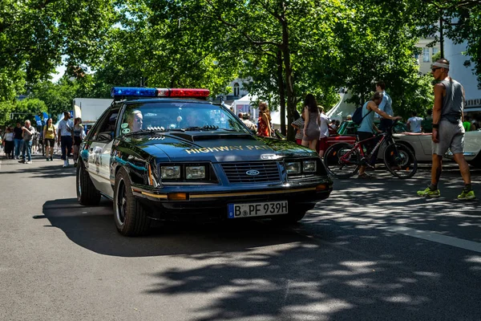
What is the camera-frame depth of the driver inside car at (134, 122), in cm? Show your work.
Opposite edges: (135, 109), (135, 131)
Physical span across the view ~ 26.4 cm
Span in pixels = 131 - 109 = 22 px
Focal length ~ 610 px
Depth = focal length * physical span / span in pixels = 610 * 26.4 / 22 = 732.0 cm
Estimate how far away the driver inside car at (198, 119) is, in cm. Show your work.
Opposite edges: (185, 119), (207, 119)
Physical span across the view ~ 26.5 cm
Span in pixels = 207 - 185 = 22 px
Depth = focal length * physical span / span in pixels = 610 * 26.5 / 22 = 734.8 cm
